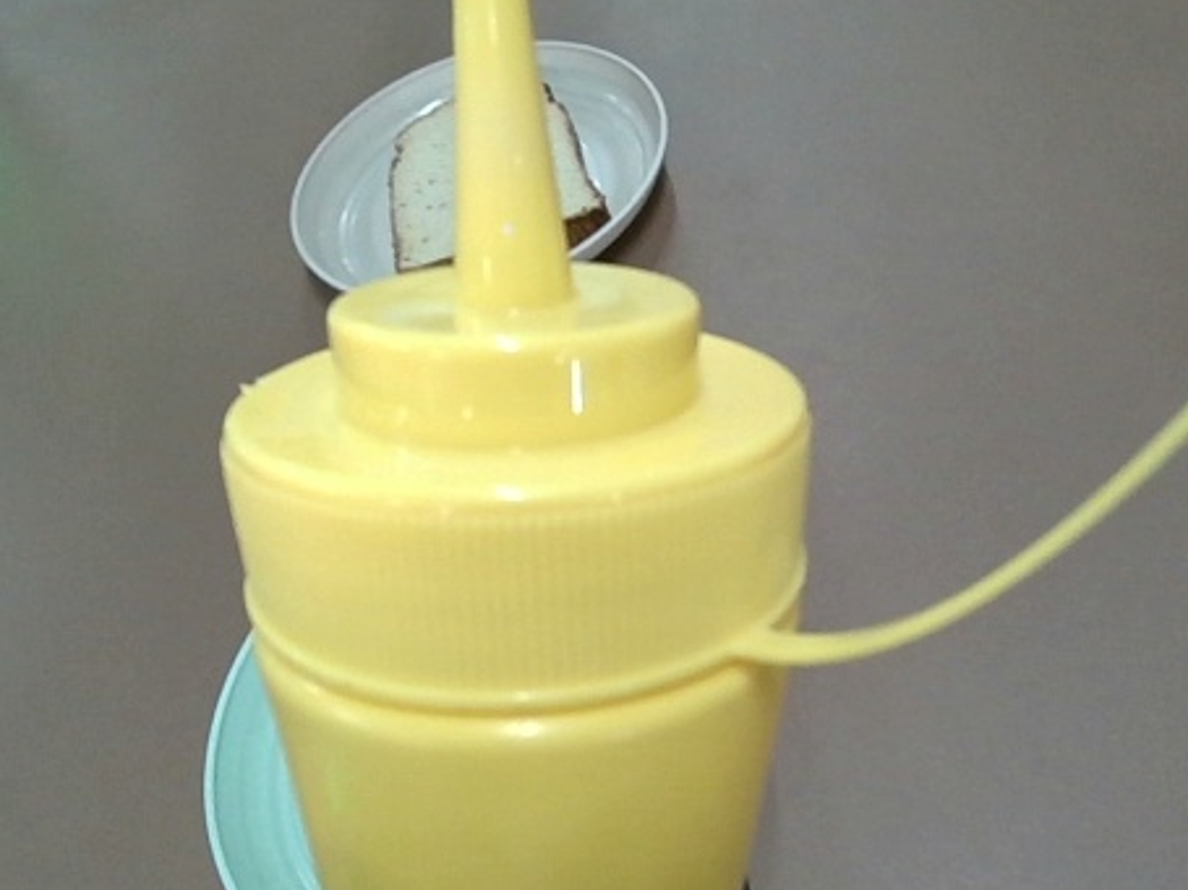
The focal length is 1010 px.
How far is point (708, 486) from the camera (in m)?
0.084
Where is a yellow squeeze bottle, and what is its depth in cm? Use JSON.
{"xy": [520, 502], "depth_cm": 8.0}
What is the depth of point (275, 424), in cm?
8.9
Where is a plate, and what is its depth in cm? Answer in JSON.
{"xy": [340, 202], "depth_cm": 53.4}
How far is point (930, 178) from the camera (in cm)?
47.3
